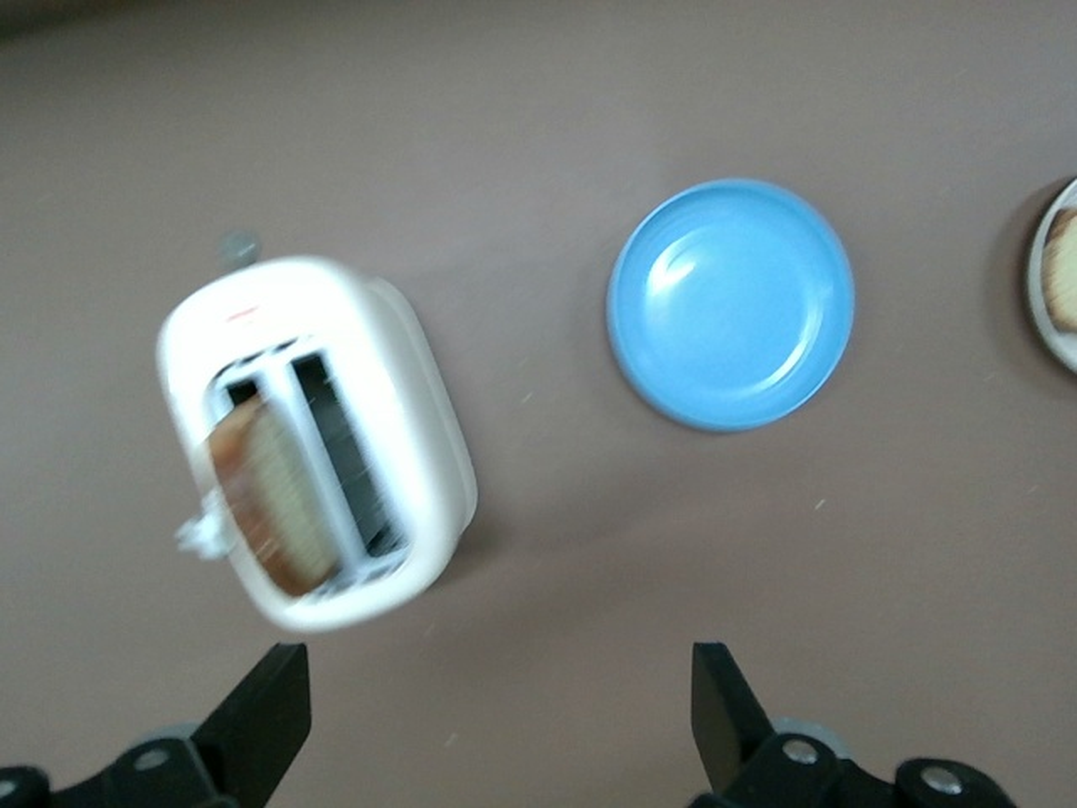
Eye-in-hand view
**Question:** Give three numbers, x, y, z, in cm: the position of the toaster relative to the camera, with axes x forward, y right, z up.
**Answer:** (39.5, -13.0, -2.0)

